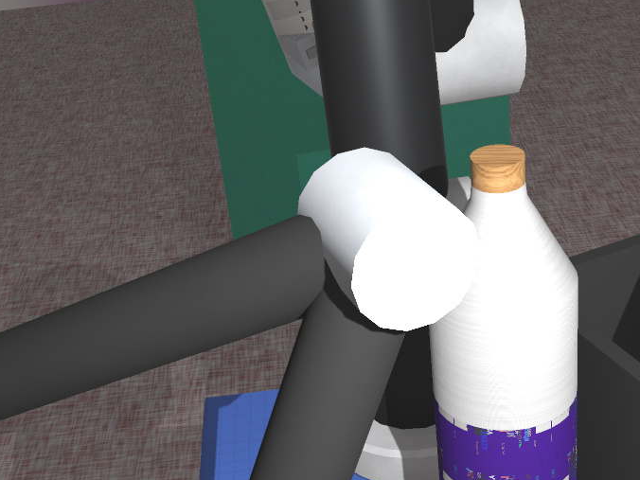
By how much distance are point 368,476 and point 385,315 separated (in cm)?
44.5

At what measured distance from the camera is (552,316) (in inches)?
23.84

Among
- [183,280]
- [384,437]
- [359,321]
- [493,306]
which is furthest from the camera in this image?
[384,437]

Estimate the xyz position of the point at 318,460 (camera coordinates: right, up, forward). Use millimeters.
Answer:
(-1, -91, 449)

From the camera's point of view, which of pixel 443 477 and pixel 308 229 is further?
pixel 443 477

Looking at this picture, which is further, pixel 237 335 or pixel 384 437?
pixel 384 437

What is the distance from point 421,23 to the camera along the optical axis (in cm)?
73.5

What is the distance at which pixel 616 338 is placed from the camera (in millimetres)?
808

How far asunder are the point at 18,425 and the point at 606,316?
1.617 meters

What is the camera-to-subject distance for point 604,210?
269.0 centimetres

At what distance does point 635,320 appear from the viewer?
2.653 ft

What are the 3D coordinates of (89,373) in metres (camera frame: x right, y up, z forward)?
(-0.106, -0.061, 0.503)

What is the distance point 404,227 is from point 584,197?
2.446m

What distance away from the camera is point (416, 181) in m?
0.427

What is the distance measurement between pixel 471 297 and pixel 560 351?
64 mm

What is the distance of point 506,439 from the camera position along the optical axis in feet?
2.094

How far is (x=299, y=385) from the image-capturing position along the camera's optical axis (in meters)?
0.445
